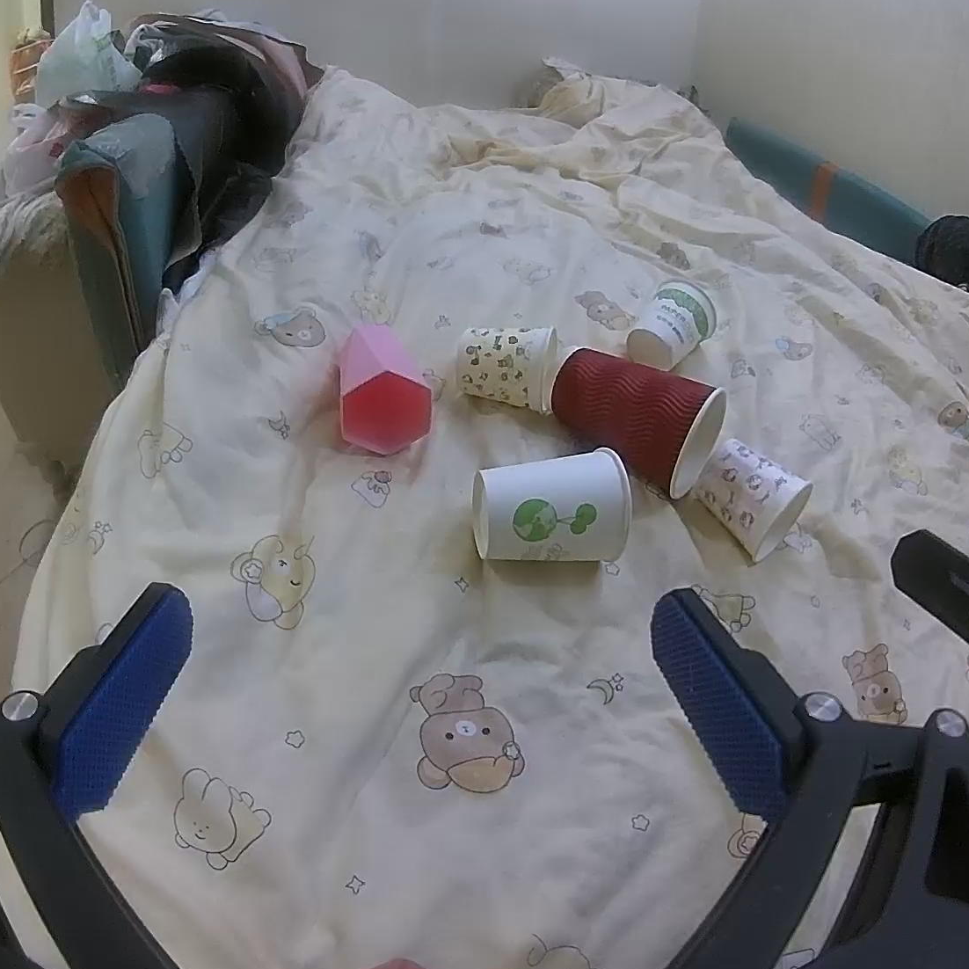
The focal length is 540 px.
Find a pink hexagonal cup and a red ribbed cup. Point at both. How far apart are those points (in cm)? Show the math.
Pink hexagonal cup: pixel (384, 397), depth ≈ 35.8 cm
Red ribbed cup: pixel (663, 420), depth ≈ 33.3 cm
Offset across the image ≈ 18.5 cm
Depth offset = 35.8 - 33.3 = 2.5 cm
Distance = sqrt(offset across the image^2 + depth offset^2) = sqrt(18.5^2 + 2.5^2) = 18.7 cm
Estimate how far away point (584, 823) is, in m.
0.196
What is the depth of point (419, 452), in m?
0.385
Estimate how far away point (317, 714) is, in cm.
23.6
